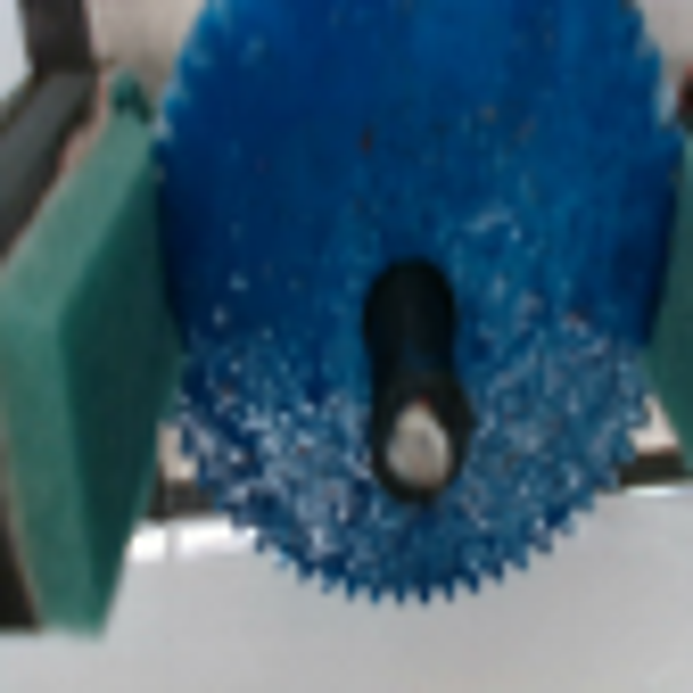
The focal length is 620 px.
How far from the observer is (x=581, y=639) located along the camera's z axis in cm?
25.1

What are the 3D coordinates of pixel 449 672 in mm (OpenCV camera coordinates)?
(44, 143, 253)

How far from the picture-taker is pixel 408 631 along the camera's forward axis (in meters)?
0.26

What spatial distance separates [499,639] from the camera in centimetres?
25.4

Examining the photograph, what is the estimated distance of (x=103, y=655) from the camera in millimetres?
255

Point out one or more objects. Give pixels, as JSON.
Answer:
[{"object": "blue gear", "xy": [375, 251]}]

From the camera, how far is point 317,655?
255 mm

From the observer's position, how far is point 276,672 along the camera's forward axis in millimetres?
255

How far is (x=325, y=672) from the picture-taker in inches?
10.00

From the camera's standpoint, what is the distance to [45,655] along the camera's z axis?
0.831ft
